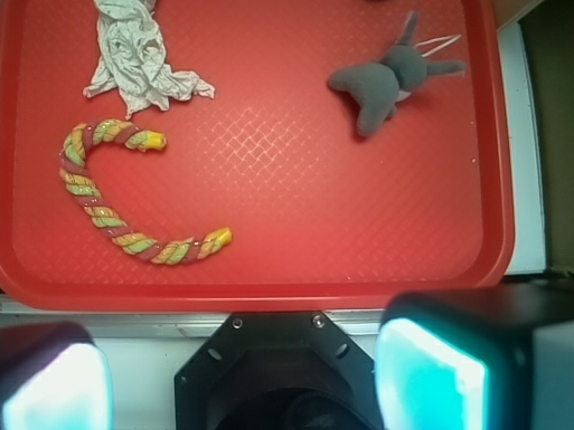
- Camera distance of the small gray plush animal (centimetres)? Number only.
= 27.9
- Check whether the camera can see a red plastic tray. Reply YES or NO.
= YES
